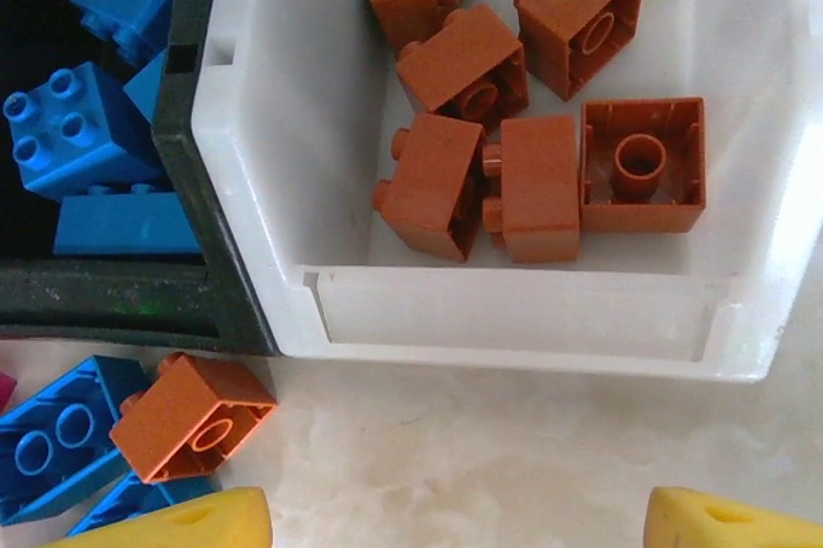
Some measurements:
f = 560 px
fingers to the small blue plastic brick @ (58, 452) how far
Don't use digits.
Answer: Fourteen centimetres
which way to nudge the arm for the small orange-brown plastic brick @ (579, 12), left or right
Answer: Right
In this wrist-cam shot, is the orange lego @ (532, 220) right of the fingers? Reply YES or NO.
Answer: YES
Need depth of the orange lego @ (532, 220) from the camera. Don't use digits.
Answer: Fourteen centimetres
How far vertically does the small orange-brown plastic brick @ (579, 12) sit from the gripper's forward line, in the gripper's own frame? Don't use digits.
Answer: Up eight centimetres
